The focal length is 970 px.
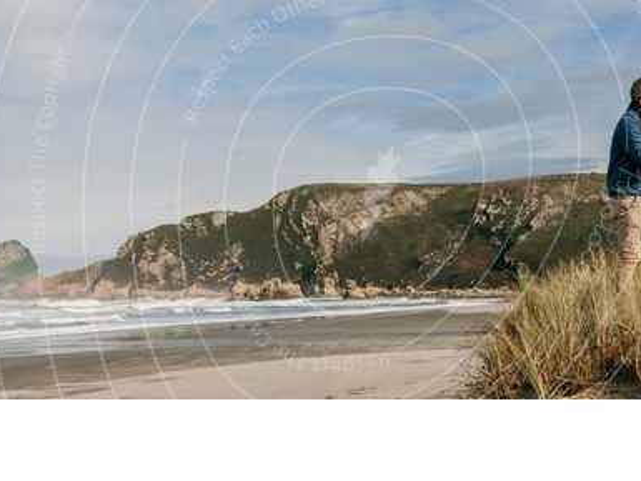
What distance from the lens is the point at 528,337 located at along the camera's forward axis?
7210mm

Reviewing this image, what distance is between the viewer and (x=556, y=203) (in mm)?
65907

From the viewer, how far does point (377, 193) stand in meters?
74.3

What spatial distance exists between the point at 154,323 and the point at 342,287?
2071 centimetres

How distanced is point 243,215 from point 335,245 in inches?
242

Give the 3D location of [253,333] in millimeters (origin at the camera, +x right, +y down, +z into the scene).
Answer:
(-1353, 1907, 20037)

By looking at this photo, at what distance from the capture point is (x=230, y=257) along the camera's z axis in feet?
147

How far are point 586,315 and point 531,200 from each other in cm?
5230

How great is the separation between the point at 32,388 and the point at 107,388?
1.09 m

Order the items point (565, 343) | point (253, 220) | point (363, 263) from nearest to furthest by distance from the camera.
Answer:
point (565, 343)
point (363, 263)
point (253, 220)

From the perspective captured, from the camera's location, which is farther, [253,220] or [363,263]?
[253,220]

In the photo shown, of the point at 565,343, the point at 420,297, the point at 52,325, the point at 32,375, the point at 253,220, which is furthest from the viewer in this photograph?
the point at 253,220

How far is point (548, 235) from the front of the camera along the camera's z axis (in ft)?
188

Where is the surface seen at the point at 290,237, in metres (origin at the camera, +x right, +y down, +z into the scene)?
(-1.90, -0.21, 62.75)

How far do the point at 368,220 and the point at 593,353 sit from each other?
58.5 m

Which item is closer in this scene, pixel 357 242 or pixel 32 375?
pixel 32 375

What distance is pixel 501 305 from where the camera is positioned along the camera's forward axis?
32.4 feet

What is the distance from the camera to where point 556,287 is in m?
8.79

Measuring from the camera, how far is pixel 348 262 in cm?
5125

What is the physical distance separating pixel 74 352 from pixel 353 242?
41.0m

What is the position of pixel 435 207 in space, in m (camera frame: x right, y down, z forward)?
(8.52, -2.46, 71.75)

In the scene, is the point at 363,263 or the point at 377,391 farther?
the point at 363,263

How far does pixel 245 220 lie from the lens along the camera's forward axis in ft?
177
